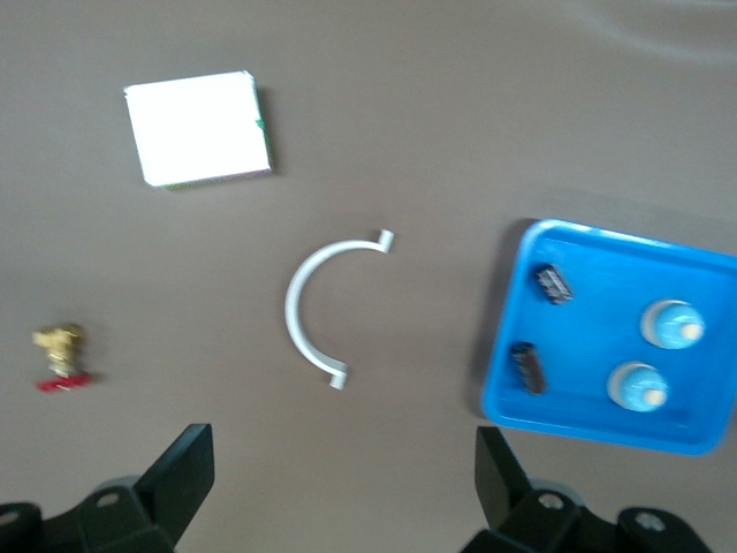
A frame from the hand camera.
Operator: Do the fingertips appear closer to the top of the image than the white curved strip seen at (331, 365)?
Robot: No.
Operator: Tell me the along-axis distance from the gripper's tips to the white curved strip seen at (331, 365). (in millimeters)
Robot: I'd say 370 mm.
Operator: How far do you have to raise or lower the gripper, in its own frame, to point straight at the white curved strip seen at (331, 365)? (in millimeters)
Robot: It's 72 mm down in the gripper's frame.
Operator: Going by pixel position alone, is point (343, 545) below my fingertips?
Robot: Yes.
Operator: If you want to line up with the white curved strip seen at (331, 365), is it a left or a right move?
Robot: The white curved strip seen at (331, 365)? left.
